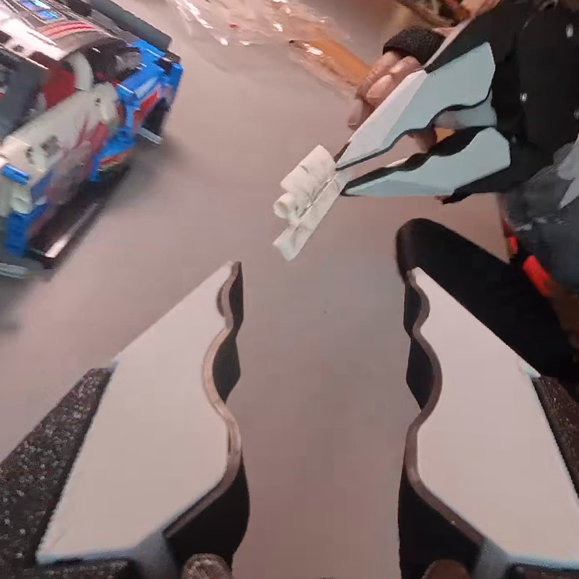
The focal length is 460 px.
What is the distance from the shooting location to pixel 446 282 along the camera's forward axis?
0.35 m

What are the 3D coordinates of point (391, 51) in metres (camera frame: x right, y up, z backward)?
(0.060, 0.136, -0.272)

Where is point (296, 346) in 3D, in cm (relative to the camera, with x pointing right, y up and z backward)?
(0.5, -3.2, -25.5)

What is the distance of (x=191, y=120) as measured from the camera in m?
0.38

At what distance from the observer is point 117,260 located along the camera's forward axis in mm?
239

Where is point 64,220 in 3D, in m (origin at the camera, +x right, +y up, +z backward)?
(-0.107, 0.032, -0.235)

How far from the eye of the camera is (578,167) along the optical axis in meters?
0.34

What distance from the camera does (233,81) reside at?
18.79 inches

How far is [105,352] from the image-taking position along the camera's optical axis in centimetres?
19.9

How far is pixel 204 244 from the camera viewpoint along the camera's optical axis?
279 millimetres

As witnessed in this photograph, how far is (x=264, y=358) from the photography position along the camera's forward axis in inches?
9.38

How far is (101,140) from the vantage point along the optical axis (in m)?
0.25
